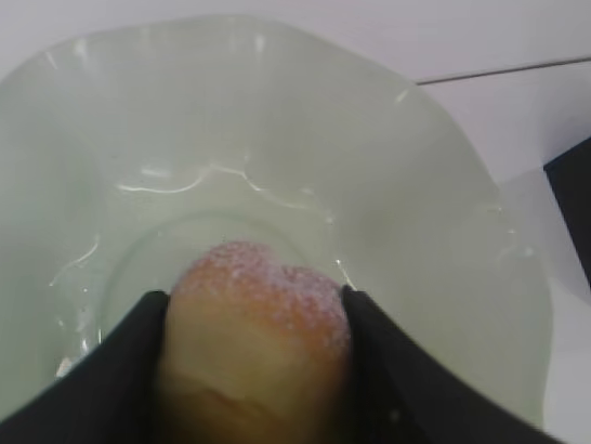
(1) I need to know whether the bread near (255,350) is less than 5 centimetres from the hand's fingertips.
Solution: yes
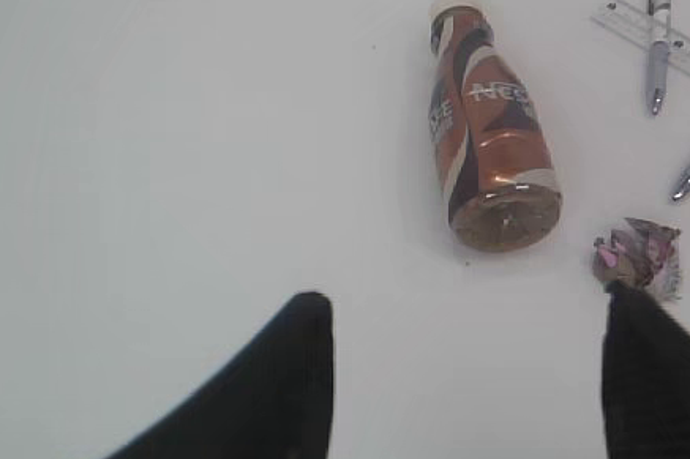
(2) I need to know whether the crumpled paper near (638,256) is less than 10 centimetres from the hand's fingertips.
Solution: no
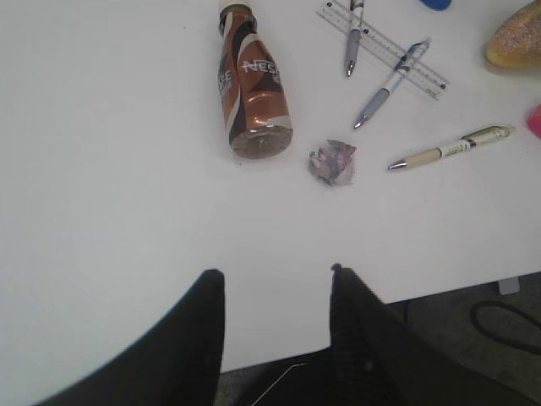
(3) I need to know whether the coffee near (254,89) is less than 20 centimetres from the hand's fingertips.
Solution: no
